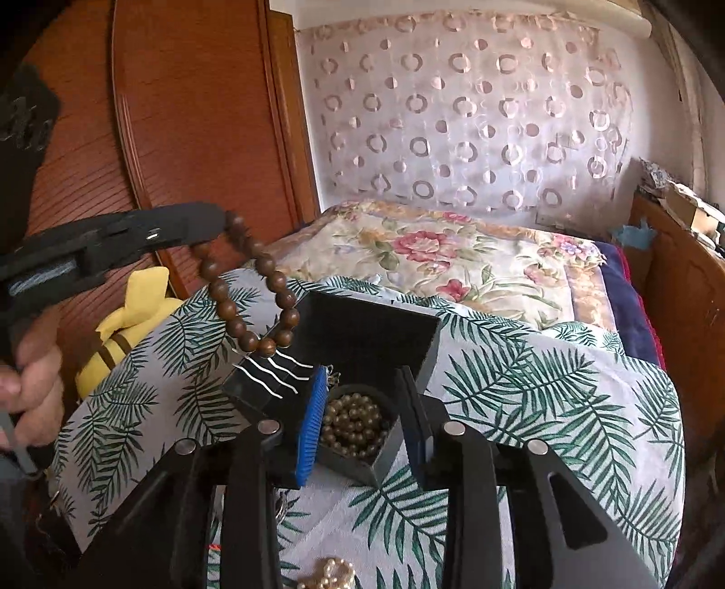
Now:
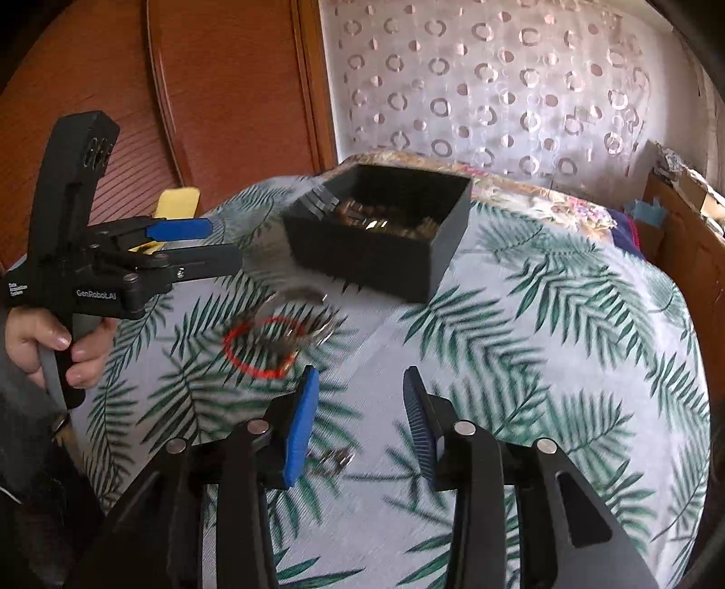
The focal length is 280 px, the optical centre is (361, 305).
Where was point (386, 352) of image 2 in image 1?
[335, 539]
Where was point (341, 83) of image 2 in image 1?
[319, 124]
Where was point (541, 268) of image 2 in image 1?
[515, 417]
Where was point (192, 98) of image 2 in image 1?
[161, 158]
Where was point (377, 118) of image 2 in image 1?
[357, 161]
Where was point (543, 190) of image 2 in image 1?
[528, 231]
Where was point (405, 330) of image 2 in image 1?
[354, 516]
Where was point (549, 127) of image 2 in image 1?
[531, 159]
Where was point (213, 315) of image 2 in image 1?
hidden
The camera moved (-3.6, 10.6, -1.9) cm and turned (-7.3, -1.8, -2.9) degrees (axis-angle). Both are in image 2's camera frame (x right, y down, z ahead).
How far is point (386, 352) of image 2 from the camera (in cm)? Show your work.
In image 1: (335, 539)
Lens distortion: too large to triangulate
Depth: about 17.4 cm
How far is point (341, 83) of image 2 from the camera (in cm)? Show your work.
In image 1: (319, 124)
Lens distortion: too large to triangulate
Depth: about 169.5 cm
